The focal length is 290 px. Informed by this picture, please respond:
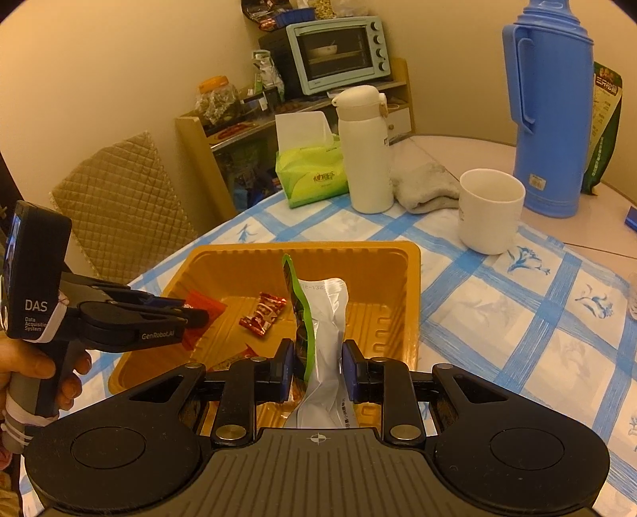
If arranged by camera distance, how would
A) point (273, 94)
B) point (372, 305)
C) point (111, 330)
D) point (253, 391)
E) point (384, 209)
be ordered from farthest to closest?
point (273, 94), point (384, 209), point (372, 305), point (111, 330), point (253, 391)

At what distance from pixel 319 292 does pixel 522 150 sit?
1.397 feet

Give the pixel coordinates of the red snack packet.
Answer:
[206, 306]

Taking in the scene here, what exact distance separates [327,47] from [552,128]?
0.977 m

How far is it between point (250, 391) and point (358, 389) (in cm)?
3.7

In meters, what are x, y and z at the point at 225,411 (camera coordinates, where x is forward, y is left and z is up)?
(0.064, 0.022, -0.033)

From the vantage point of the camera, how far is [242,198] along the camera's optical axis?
39.60 inches

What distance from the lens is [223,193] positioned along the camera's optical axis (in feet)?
3.106

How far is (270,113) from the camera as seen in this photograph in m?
0.929

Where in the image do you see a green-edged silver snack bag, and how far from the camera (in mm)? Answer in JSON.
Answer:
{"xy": [323, 318], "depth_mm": 136}

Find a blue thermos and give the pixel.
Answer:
[550,107]

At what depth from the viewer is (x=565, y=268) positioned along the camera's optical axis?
0.921 ft

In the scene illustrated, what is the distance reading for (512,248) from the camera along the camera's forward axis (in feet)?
1.070

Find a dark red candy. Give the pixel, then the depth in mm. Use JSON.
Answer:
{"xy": [262, 312], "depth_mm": 324}

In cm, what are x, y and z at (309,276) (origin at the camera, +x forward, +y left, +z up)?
(32.4, 0.9, -0.1)

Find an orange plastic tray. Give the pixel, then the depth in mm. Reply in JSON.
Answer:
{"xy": [358, 249], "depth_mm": 290}

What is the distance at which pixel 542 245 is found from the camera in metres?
0.318

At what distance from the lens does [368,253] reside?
0.946 feet

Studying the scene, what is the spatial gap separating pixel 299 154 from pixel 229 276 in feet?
0.794

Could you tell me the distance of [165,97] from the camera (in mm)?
913

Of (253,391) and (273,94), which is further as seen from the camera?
(273,94)

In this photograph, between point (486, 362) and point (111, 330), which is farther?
point (486, 362)
